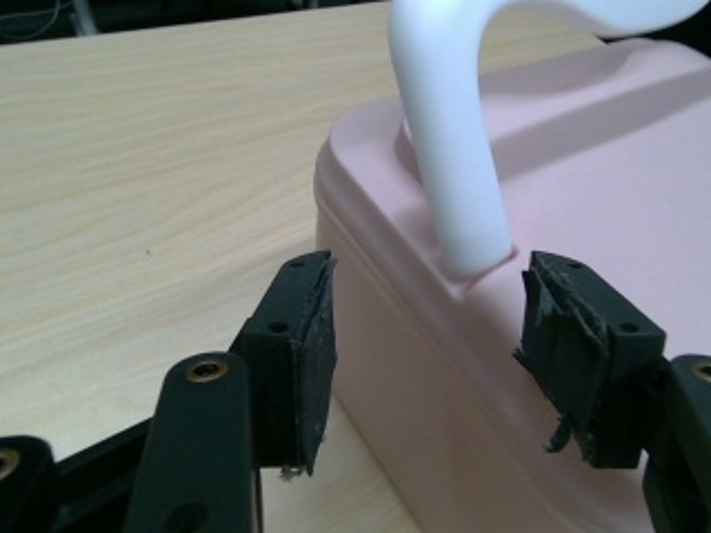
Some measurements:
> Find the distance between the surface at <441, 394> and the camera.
around 15.9 centimetres
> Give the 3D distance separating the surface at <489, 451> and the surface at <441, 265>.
around 5.7 centimetres
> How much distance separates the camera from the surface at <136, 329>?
around 26.9 centimetres
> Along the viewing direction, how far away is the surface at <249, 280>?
around 29.7 centimetres
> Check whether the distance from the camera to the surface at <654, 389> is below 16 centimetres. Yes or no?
yes
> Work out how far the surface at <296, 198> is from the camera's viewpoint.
around 34.5 centimetres
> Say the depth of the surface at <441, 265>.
around 14.6 centimetres
